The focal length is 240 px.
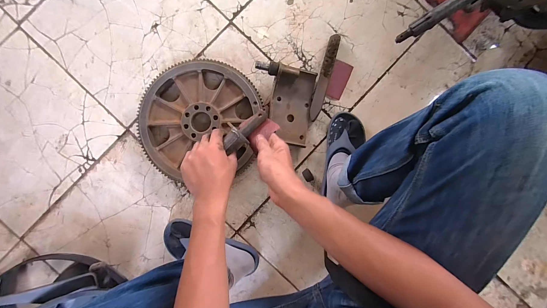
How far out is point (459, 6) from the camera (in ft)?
1.34

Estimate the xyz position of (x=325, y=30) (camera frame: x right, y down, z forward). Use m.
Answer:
(0.144, -0.336, 0.657)

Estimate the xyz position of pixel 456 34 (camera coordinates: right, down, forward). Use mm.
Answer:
(499, -324, 648)

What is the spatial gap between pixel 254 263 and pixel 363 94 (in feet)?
1.75

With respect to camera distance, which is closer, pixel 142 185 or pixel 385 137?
pixel 385 137

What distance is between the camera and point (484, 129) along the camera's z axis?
0.23 meters

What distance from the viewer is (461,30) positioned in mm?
635

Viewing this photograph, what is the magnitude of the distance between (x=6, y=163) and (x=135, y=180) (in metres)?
0.34

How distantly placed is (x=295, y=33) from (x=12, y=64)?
2.519ft

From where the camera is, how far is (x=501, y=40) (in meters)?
0.65

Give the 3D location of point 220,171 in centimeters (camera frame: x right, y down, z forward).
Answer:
(-8.5, 2.8, 39.1)

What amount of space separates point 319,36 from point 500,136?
536mm

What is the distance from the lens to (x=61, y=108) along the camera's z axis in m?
0.67

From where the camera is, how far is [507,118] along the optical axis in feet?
0.72

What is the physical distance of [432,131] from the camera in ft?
0.93

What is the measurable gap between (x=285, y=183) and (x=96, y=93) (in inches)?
24.63

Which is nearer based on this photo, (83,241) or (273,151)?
(273,151)

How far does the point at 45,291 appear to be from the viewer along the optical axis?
54.7 centimetres

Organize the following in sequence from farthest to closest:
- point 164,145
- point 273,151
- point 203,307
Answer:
point 164,145 > point 273,151 > point 203,307

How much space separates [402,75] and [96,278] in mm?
916

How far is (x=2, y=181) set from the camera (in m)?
0.66

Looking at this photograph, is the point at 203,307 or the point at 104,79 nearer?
the point at 203,307

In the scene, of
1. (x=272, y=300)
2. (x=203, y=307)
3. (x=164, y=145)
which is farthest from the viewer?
(x=164, y=145)
